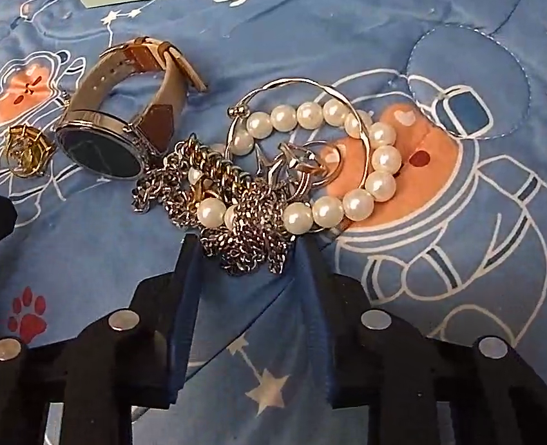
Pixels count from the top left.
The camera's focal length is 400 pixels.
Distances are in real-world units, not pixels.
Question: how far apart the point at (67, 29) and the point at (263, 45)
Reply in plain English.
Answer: A straight line from the point at (67, 29) to the point at (263, 45) would be 14.4cm long.

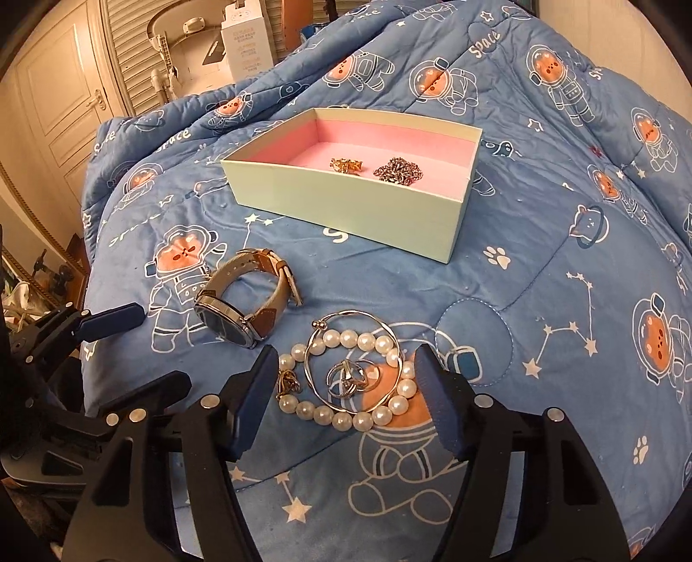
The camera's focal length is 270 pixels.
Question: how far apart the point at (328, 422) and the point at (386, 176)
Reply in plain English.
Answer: A straight line from the point at (328, 422) to the point at (386, 176) would be 20.9cm long.

